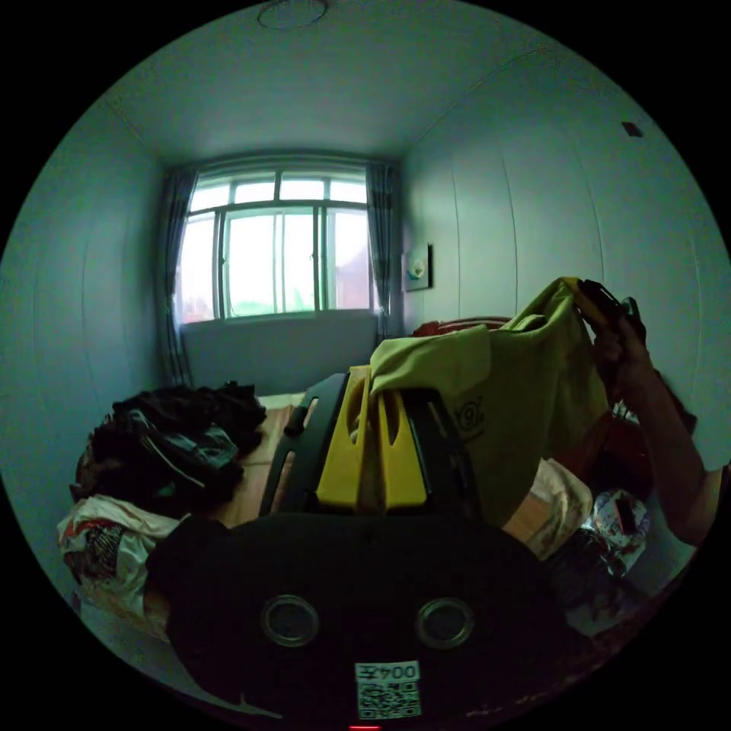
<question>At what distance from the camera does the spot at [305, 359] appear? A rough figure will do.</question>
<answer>It's 3.0m away.</answer>
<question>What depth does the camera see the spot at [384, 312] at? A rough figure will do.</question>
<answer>Roughly 3.4m.</answer>
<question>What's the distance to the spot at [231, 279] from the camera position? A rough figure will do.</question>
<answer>That's 2.6m.</answer>
